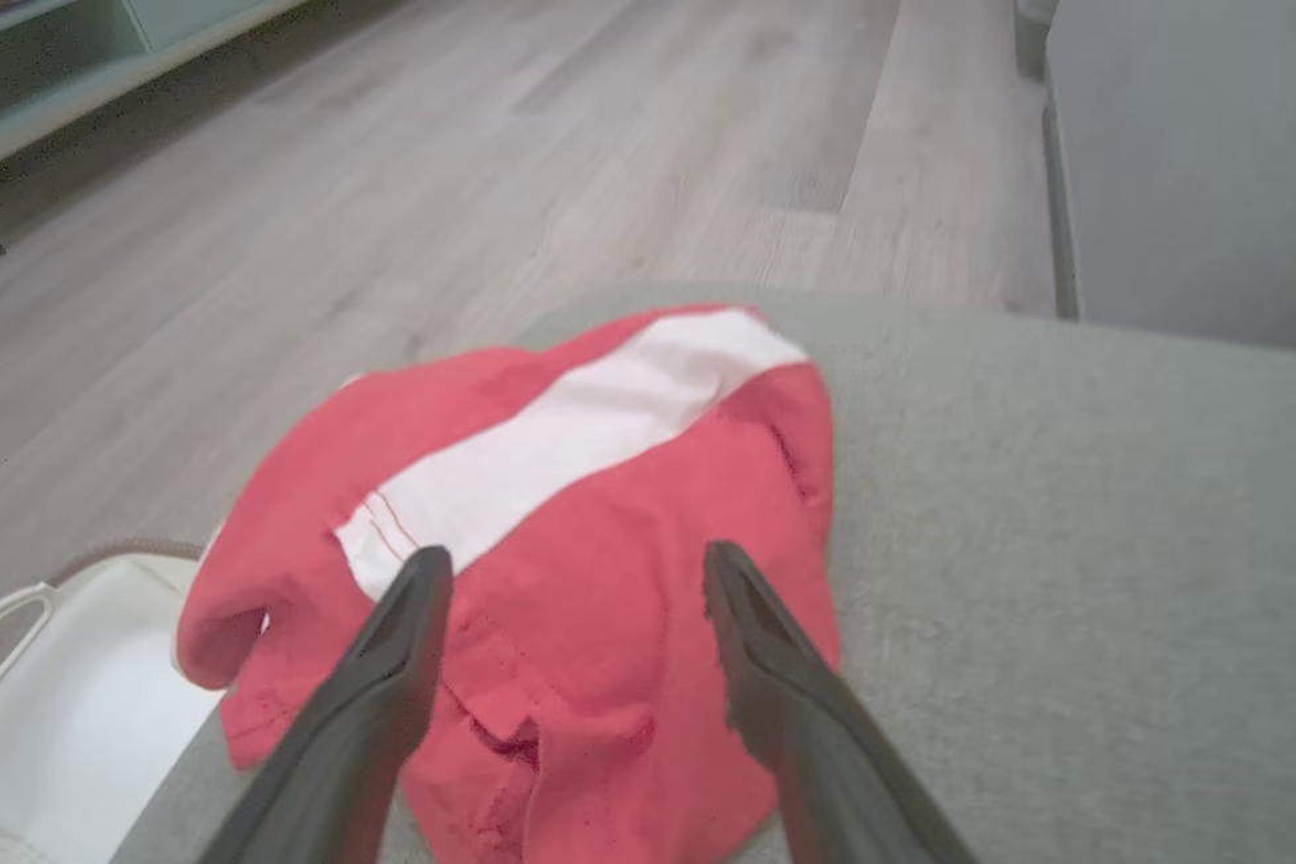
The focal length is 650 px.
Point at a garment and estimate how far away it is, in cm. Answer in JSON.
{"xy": [573, 638], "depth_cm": 15.8}
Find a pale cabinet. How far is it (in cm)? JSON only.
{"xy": [28, 80], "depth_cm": 131.9}
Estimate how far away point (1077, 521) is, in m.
0.184
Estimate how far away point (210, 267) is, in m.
1.157
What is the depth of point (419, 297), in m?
1.008
